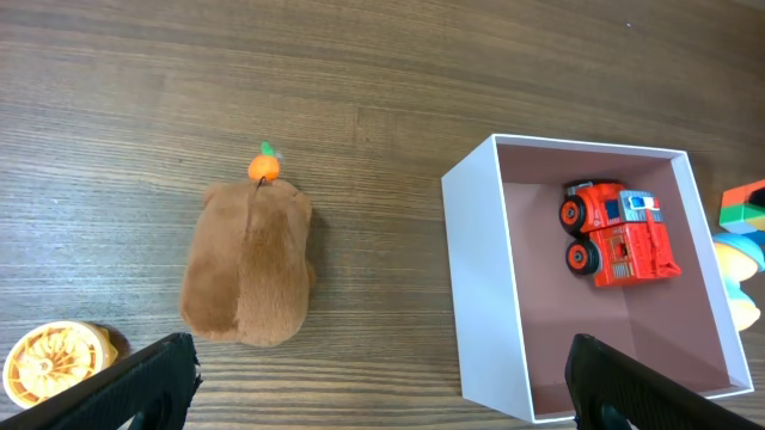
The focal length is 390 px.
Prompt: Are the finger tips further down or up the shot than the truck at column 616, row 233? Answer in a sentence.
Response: In the shot, the finger tips appear further down.

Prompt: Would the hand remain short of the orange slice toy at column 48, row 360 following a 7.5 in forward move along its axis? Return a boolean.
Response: False

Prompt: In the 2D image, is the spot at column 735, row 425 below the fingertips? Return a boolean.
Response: True.

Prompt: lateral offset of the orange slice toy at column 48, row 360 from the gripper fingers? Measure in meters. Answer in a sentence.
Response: For the fingers to line up with the orange slice toy at column 48, row 360, the hand should shift 0.198 m left.

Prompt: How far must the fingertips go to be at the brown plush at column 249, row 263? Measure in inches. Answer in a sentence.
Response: The separation between the fingertips and the brown plush at column 249, row 263 measures 5.5 in.

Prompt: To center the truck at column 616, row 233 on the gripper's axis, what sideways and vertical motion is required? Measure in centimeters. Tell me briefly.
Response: Move 19.9 cm right and 8.6 cm down.

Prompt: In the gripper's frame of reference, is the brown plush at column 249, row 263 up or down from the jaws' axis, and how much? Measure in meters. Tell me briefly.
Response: It's 0.045 m down in the gripper's frame.

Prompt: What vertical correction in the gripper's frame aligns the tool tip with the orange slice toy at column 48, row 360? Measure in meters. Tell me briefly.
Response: Go 0.105 m down.

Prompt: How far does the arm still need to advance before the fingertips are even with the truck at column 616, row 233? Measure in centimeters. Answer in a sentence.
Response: Projected onto the approach axis, the distance from the fingertips to the truck at column 616, row 233 comes to 21.9 cm.

